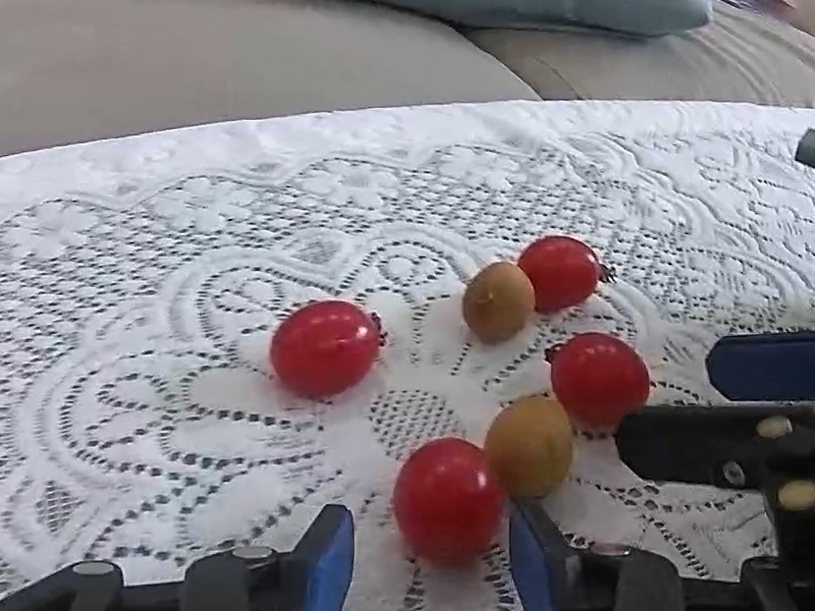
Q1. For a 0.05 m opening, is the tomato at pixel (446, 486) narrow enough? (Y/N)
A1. Y

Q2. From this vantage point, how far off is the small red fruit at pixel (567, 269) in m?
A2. 0.273

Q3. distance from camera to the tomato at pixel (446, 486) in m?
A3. 0.176

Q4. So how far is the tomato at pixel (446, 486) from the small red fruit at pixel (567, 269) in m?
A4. 0.125

